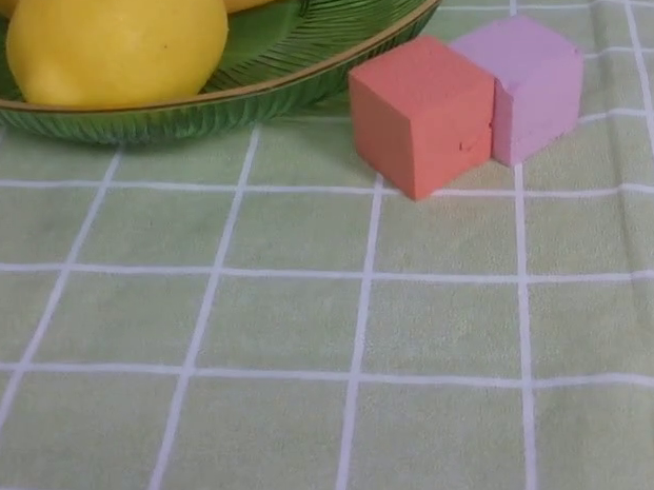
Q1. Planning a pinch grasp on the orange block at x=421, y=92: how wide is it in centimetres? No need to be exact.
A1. 5 cm

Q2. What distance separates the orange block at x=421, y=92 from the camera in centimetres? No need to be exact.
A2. 31 cm

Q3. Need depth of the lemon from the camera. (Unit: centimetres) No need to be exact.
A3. 30 cm

